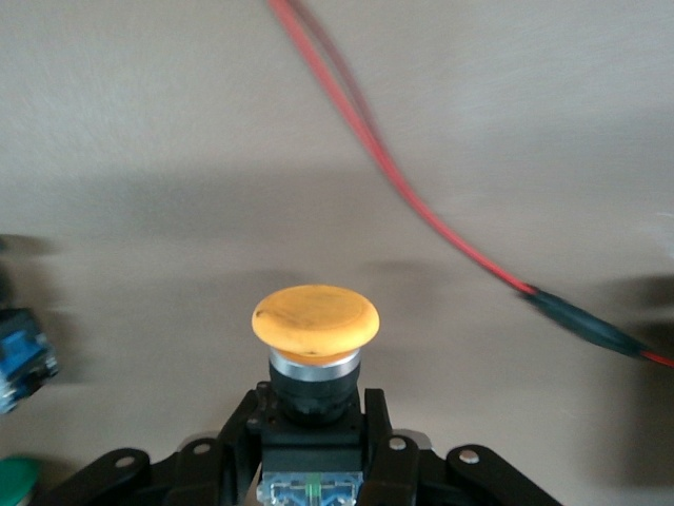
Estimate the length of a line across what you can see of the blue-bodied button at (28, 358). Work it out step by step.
Physical size ≈ 4.2 cm
Edges: (28, 309), (28, 396)
Size in the image = 396 − 309 = 87 px
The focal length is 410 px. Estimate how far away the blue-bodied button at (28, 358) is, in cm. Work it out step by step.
Depth = focal length × physical size ÷ size in the image = 410 × 4.2 ÷ 87 = 19.8 cm
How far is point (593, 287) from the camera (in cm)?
17.8
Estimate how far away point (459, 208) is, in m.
0.172
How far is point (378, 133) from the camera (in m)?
0.165
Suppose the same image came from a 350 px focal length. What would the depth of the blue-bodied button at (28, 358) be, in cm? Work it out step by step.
Depth = focal length × physical size ÷ size in the image = 350 × 4.2 ÷ 87 = 16.9 cm
